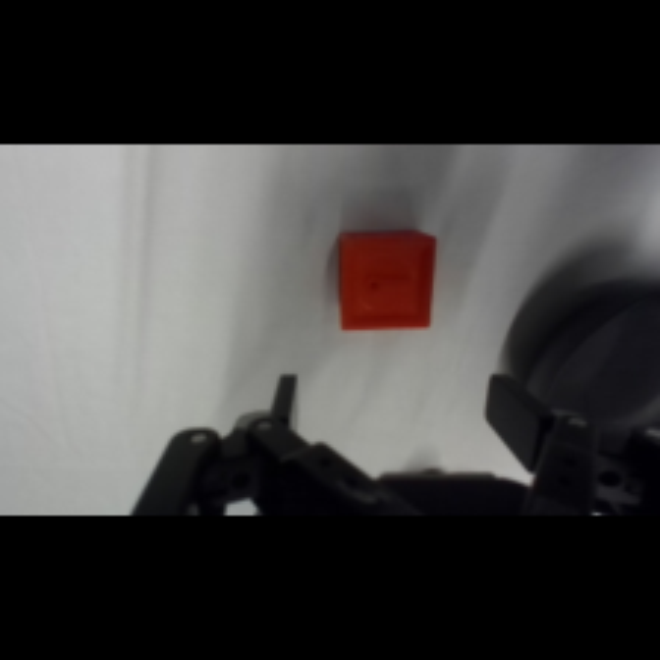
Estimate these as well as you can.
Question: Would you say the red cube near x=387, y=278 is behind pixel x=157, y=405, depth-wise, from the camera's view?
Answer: No

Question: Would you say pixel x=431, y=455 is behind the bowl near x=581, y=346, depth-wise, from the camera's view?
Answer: Yes

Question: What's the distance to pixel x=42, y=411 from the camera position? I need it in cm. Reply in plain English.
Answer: In camera coordinates, pixel x=42, y=411 has a depth of 30.7 centimeters.

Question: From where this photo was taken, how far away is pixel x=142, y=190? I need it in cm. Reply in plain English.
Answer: Looking through the camera, pixel x=142, y=190 is about 24.5 centimeters away.

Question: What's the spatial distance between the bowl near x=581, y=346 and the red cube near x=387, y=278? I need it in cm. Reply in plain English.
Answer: Measured point to point, the bowl near x=581, y=346 and the red cube near x=387, y=278 are 17.1 centimeters apart.

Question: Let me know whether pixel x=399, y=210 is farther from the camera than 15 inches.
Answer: No

